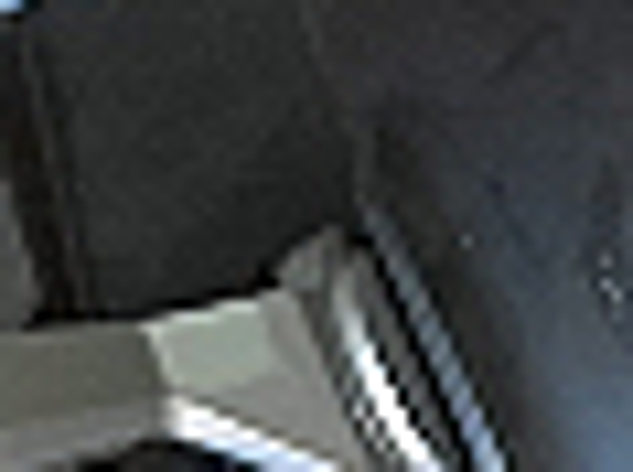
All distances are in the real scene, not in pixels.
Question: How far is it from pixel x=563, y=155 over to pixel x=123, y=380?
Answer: 23.2 cm

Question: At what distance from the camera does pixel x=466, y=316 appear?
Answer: 40.6 cm

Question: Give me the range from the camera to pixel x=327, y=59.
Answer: 45.7 cm

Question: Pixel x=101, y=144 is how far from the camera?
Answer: 54.7 cm

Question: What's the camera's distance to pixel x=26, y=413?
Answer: 21.1 cm

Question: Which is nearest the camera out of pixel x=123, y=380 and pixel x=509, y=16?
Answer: pixel x=123, y=380

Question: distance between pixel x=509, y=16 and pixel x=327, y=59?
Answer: 9.0 cm

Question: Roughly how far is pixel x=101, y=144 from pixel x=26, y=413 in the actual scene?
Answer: 35.3 cm

